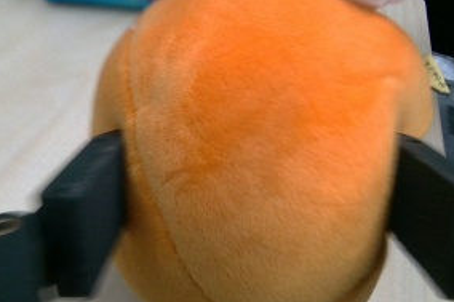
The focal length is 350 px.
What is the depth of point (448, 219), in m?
0.069
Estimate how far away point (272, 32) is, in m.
0.082
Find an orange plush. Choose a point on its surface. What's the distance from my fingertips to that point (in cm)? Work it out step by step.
Where the fingertips would meet: pixel (250, 149), depth ≈ 11.4 cm
Orange plush: pixel (264, 90), depth ≈ 7.3 cm
Ahead = object depth - fingertip depth = 7.3 - 11.4 = -4.1 cm
Right of the fingertips ≈ 0.0 cm
Down from the fingertips ≈ -1.5 cm
Total distance = √(ahead² + right² + down²) = √((-4.1)² + 0.0² + (-1.5)²) = 4.4 cm
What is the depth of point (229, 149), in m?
0.073
